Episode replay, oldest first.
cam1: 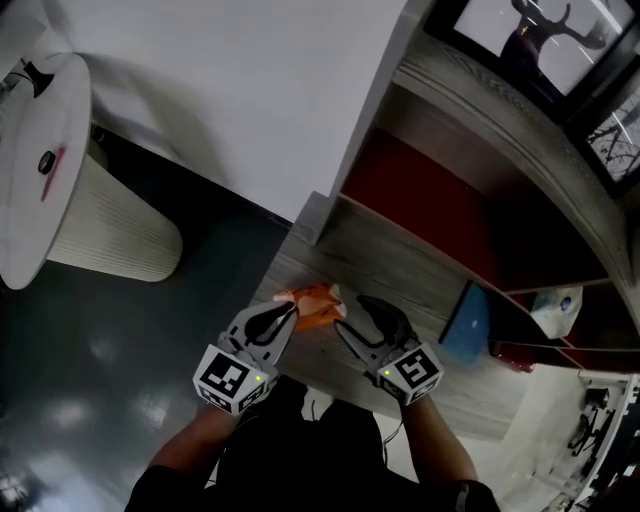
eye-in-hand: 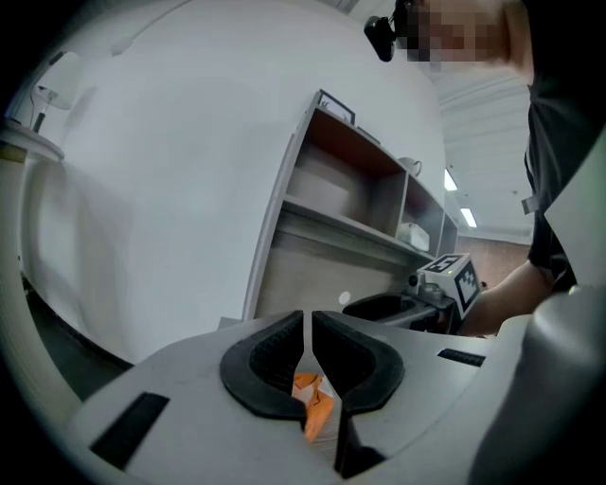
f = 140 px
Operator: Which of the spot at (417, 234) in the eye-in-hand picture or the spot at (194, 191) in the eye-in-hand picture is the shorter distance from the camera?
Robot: spot at (194, 191) in the eye-in-hand picture
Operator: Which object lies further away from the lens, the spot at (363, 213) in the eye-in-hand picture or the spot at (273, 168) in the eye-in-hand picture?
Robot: spot at (363, 213) in the eye-in-hand picture
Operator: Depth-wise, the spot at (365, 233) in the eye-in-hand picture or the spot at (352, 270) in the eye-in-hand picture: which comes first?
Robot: spot at (365, 233) in the eye-in-hand picture
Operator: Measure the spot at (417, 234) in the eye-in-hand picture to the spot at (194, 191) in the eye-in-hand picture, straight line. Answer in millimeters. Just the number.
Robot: 625
